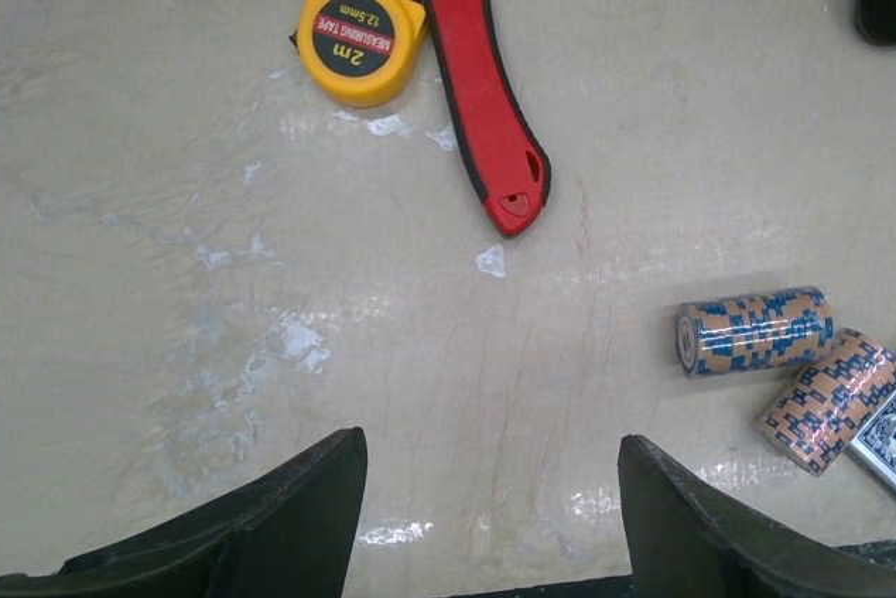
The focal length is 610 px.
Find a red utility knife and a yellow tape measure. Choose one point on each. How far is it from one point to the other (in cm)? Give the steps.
Red utility knife: at (508, 168), depth ≈ 30.2 cm
Yellow tape measure: at (358, 36), depth ≈ 29.5 cm
Offset across the image ≈ 9.6 cm
Depth offset = 30.2 − 29.5 = 0.7 cm
Total distance = √(offset across the image² + depth offset²) = √(9.6² + 0.7²) = 9.6 cm
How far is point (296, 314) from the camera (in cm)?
32.2
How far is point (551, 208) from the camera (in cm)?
32.4
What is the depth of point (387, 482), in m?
0.329
